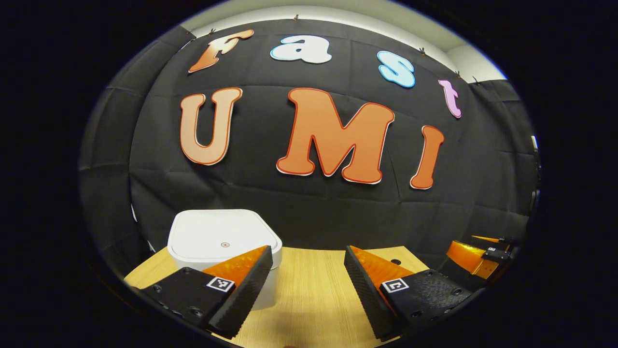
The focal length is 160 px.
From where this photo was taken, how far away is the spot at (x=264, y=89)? 425 millimetres.
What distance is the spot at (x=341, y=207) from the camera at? 530 millimetres from the camera.
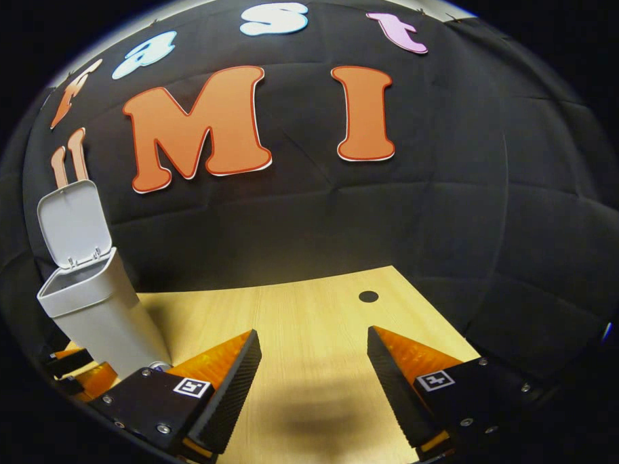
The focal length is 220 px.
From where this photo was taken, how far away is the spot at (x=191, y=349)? 385 millimetres.
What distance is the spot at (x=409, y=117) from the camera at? 438 millimetres from the camera.
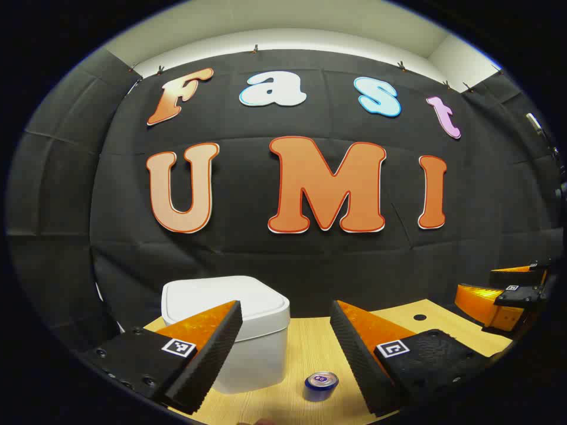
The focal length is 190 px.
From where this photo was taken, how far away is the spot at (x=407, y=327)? 427 millimetres.
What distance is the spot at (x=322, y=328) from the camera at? 525 millimetres from the camera.
